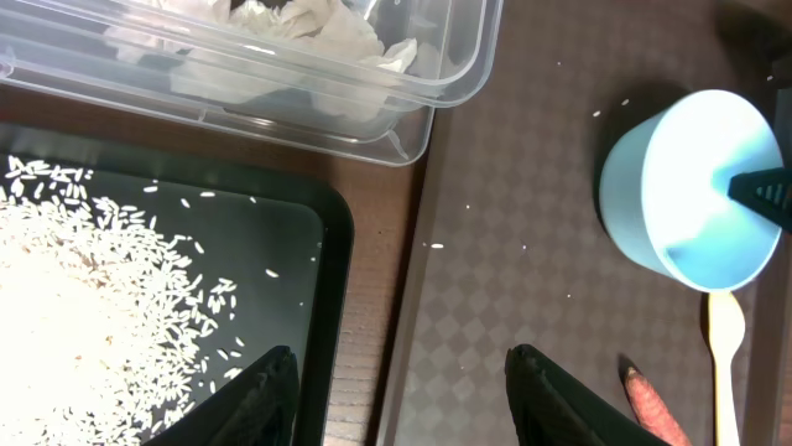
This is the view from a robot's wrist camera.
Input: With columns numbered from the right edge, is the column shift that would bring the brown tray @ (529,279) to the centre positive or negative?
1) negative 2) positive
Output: 2
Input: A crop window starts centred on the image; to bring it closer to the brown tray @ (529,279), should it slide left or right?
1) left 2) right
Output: 2
